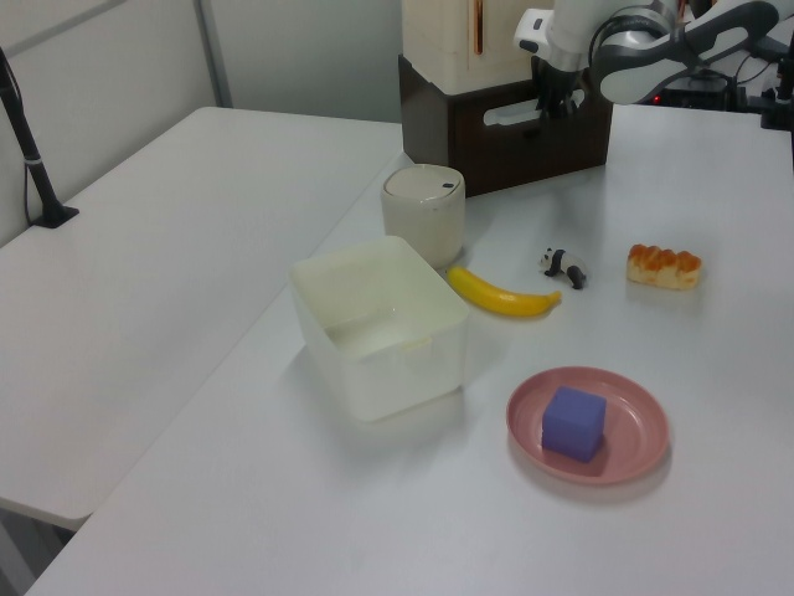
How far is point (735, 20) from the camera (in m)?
0.943
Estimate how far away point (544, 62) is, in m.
1.237
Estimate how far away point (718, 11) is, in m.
0.956
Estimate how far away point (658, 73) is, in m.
1.040
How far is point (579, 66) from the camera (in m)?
1.198
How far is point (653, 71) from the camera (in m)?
1.038
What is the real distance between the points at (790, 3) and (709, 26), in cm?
9.4
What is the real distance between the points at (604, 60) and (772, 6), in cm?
21.8
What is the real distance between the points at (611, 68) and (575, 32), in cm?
10.0
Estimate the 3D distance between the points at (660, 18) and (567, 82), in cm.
20.3
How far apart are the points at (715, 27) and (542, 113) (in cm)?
43.8
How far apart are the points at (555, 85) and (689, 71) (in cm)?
26.9
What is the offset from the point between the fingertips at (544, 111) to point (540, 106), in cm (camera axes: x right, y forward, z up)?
-0.9, -1.0, 0.7
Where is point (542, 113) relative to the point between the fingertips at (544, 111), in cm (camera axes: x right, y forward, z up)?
-0.6, -2.0, -0.9
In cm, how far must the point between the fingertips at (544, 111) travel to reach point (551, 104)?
5.4
